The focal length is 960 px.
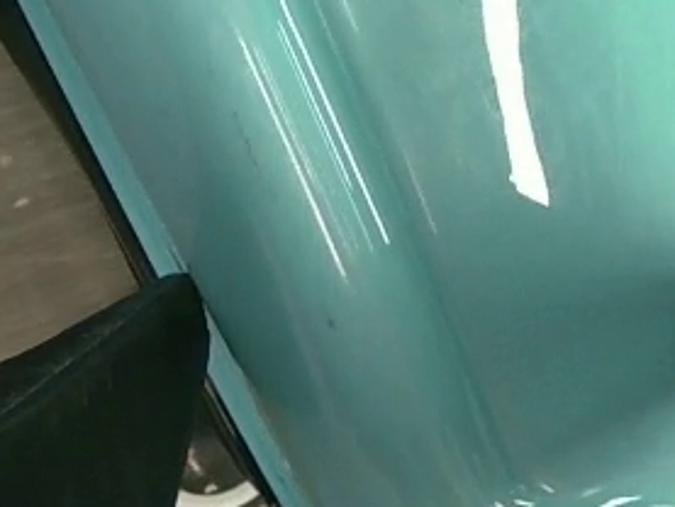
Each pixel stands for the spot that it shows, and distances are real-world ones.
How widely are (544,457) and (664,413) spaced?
0.02 metres

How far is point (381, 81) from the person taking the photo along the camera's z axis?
12.0cm

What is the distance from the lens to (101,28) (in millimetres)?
117

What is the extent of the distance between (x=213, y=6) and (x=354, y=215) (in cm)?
3.0

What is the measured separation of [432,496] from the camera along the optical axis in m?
0.13

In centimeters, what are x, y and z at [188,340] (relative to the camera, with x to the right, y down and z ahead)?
(-2.1, 1.2, 14.3)

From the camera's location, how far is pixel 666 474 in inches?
5.71

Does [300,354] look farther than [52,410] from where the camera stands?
Yes

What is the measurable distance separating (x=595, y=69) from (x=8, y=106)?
23.4 cm

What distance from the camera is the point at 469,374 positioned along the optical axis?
13.2 centimetres

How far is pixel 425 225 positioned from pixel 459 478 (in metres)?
0.04

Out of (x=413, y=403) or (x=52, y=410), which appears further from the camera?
(x=413, y=403)

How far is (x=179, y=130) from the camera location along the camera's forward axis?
11.9 cm

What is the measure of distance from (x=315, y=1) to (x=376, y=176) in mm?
23

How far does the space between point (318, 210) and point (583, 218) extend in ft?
0.13

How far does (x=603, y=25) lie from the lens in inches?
5.02

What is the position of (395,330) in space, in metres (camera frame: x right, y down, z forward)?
(0.008, 0.010, 0.125)

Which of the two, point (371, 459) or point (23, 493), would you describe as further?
point (371, 459)

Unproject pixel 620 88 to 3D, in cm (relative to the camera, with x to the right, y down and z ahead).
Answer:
(4.0, -2.3, 13.0)

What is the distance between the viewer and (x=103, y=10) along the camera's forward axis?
115 millimetres

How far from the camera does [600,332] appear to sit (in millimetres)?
137
